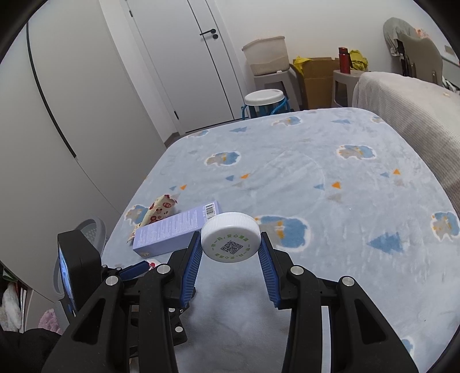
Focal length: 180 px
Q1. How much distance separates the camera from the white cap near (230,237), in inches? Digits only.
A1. 4.1

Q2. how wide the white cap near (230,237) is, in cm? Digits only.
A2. 3.6

